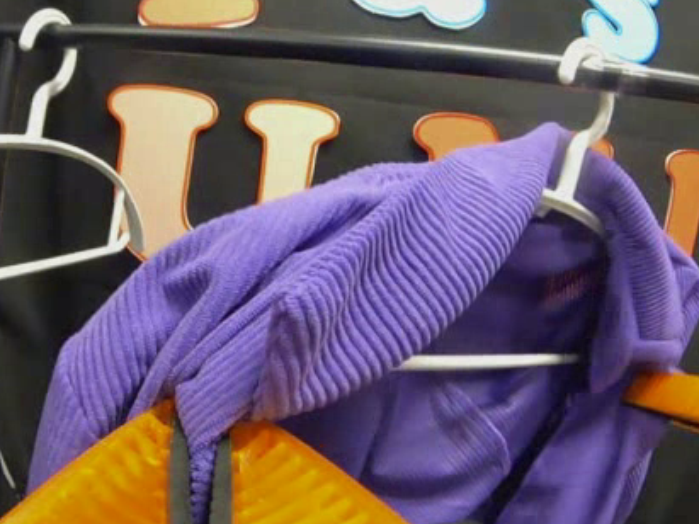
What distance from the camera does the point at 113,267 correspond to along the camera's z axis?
0.766 metres

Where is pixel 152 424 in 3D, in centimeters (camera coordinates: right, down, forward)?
(-4.7, 4.9, 12.8)

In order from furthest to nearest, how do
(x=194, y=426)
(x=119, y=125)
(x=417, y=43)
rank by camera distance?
(x=119, y=125)
(x=417, y=43)
(x=194, y=426)

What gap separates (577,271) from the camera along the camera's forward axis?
28.5cm

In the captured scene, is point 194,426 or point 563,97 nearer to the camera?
point 194,426

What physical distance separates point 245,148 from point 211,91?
104 mm

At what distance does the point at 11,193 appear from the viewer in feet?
2.276

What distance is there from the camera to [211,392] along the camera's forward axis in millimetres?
131

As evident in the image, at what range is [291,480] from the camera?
11.3cm

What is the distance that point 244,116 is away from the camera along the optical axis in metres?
0.705

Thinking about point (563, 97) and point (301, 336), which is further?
point (563, 97)

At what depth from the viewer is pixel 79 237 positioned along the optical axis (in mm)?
748

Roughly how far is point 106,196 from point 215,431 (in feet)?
2.328

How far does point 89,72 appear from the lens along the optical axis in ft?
2.182

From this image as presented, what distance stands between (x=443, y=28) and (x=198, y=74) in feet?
1.222

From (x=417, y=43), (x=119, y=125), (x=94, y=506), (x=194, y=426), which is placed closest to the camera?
(x=94, y=506)

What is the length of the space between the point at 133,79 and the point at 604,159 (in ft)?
2.105

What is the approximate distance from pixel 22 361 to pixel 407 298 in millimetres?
860

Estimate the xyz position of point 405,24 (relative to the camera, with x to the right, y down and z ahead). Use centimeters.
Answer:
(9.7, -38.1, 72.2)

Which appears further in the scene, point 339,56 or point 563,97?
point 563,97

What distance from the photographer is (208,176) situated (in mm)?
718

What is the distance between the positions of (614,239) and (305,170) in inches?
20.22

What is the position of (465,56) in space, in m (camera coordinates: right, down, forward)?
(0.065, -0.115, 0.261)
